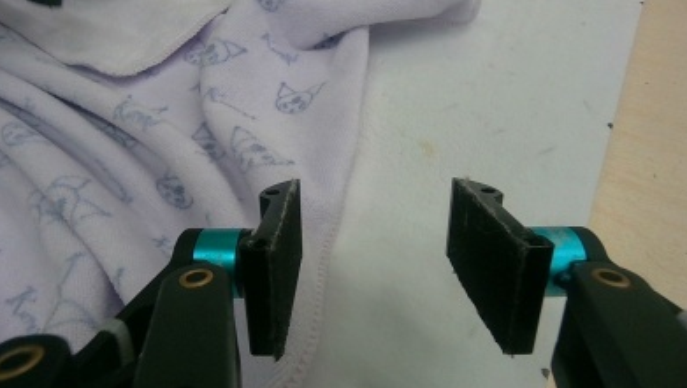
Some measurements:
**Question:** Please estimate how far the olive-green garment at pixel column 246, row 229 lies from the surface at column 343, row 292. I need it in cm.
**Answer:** No olive-green garment visible

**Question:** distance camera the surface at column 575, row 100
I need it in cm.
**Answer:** 19.6 cm

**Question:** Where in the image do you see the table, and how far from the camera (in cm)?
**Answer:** column 666, row 162, 19.5 cm

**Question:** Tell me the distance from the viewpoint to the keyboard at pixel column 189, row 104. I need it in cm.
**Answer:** Not visible

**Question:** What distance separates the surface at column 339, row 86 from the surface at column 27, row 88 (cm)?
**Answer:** 15.7 cm

